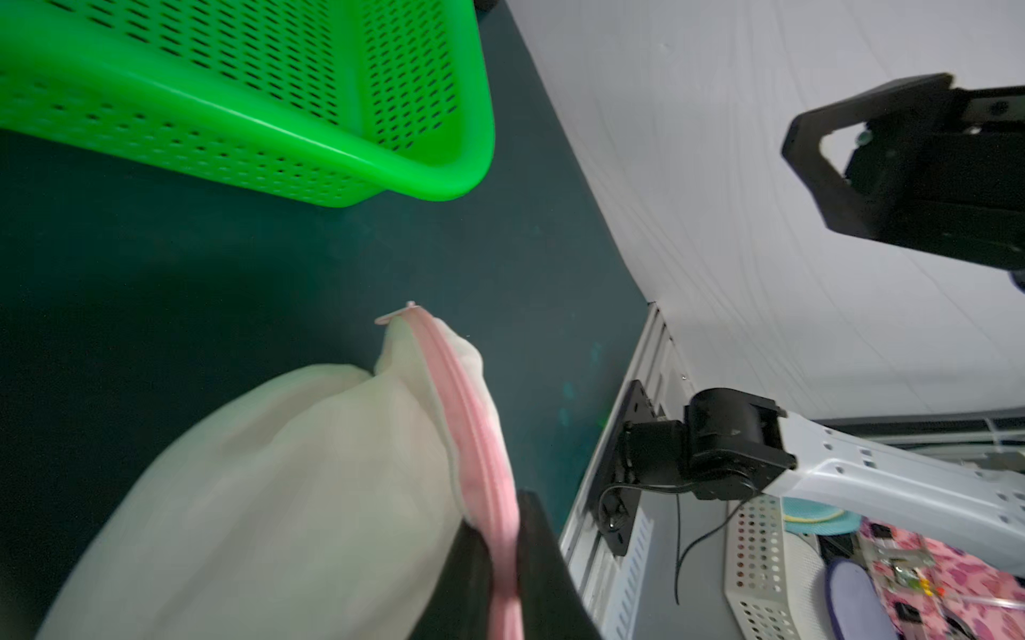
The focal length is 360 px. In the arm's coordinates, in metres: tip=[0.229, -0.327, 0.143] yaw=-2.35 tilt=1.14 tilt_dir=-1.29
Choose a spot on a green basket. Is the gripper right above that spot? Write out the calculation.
Green basket: pixel (315, 101)
Going straight down, the gripper lands at: (312, 505)
Gap right in the image ~ -0.051 m
Gap up in the image ~ 0.217 m
Image right, in the arm's axes = (cos(yaw), sin(yaw)) = (cos(-2.35), sin(-2.35)) = (-0.703, -0.711)
Image up, in the arm's axes = (-sin(yaw), cos(yaw)) = (0.711, -0.703)
Move = gap right * image right + gap up * image up = -0.051 * (-0.703, -0.711) + 0.217 * (0.711, -0.703) = (0.190, -0.116) m
Target = tip + move = (0.229, -0.327) + (0.190, -0.116) = (0.419, -0.443) m
Length of the move = sqrt(0.190**2 + (-0.116)**2) = 0.223 m
Lined up (within 0.02 m)? 0.223 >= 0.02, so no
